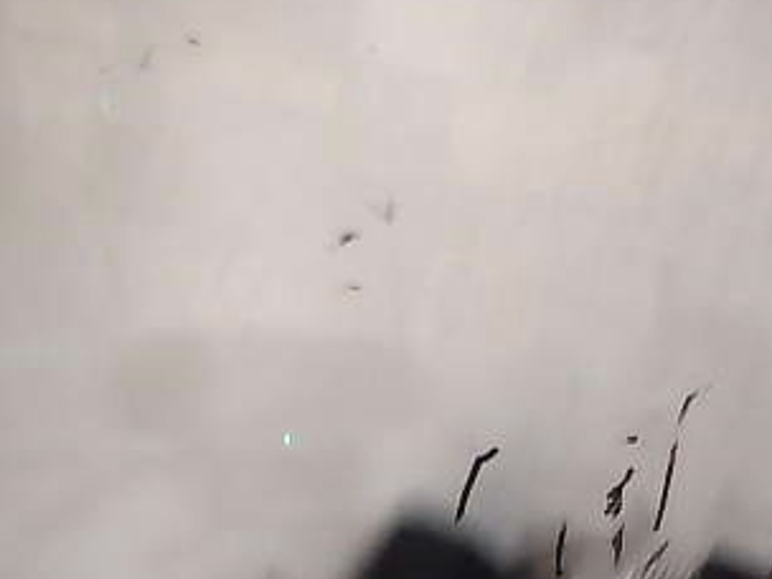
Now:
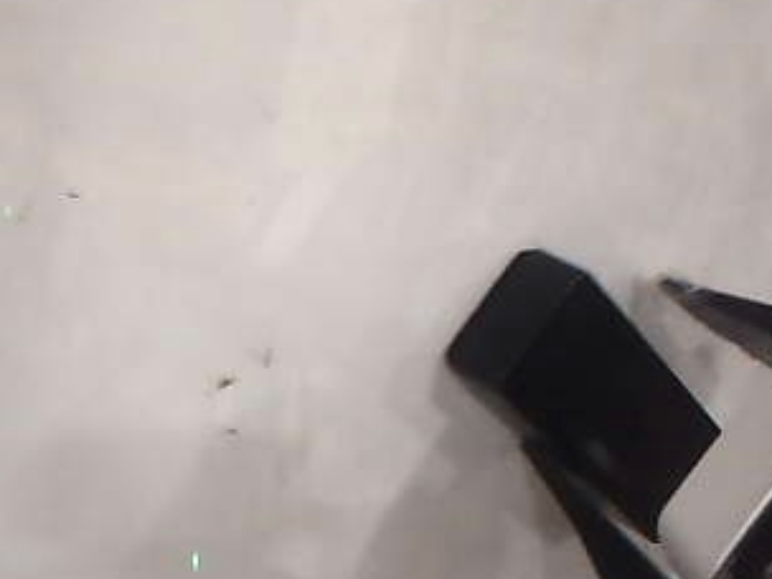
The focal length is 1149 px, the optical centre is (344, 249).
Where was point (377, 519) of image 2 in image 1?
[489, 391]
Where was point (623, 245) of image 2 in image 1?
[751, 99]
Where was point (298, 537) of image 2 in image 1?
[409, 409]
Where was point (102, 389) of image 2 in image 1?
[208, 257]
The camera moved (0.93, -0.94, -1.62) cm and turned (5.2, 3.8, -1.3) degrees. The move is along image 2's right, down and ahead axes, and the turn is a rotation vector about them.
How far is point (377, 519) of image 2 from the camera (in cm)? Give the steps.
Match in image 1: (489, 391)
Lens distortion: small
Without the rotation = (489, 391) rotated by (-5.2, -3.8, 1.3) degrees = (409, 500)
Parallax in x = 409 − 377 = 32 px
Pixels from centre = 409 − 344 = 65 px
Depth = (focal length × move right − pixels from centre × move ahead) / parallax = (1149 × 0.93 − 65 × (-1.62)) / 32 = (1068.57 − (-105.3)) / 32 = 1173.87 / 32 = 36.7 cm
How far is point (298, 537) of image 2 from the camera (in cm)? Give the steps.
Match in image 1: (409, 409)
Lens distortion: small
Without the rotation = (409, 409) rotated by (-5.2, -3.8, 1.3) degrees = (328, 517)
Parallax in x = 328 − 298 = 30 px
Pixels from centre = 328 − 344 = -16 px
Depth = (focal length × move right − pixels from centre × move ahead) / parallax = (1149 × 0.93 − (-16) × (-1.62)) / 30 = (1068.57 − 25.92) / 30 = 1042.65 / 30 = 34.8 cm
